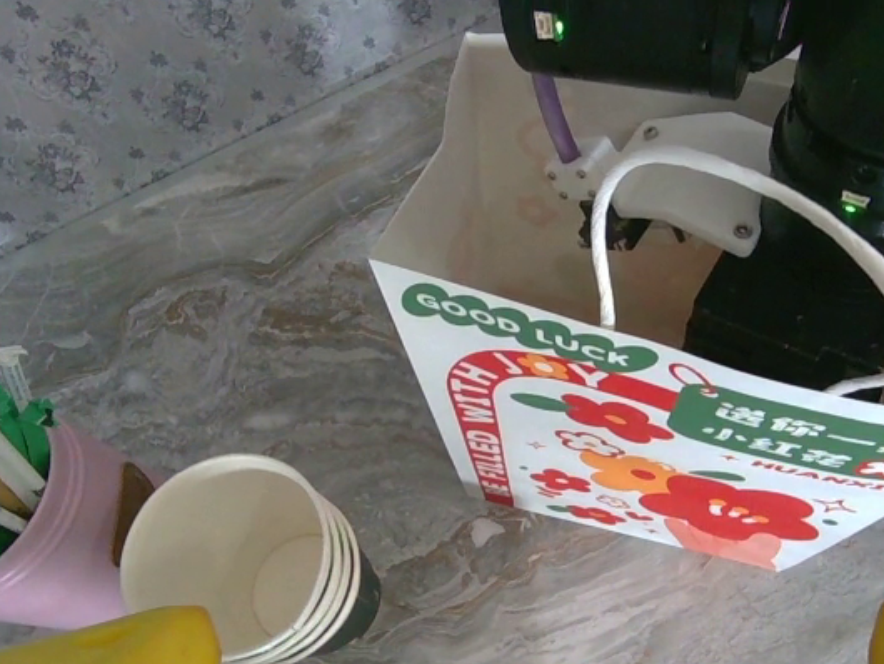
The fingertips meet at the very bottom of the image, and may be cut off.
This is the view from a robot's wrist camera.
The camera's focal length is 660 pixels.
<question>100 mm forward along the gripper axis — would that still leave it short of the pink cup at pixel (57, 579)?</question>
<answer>yes</answer>
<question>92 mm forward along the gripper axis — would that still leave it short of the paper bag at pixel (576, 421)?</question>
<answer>yes</answer>
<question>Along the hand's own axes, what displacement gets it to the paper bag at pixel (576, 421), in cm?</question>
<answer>The gripper should go 1.6 cm right, 5.7 cm down and 17.4 cm forward.</answer>
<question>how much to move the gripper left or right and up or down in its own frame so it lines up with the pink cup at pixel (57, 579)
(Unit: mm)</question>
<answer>The in-plane displacement from the gripper axis to the pink cup at pixel (57, 579) amounts to 233 mm left and 146 mm down.</answer>
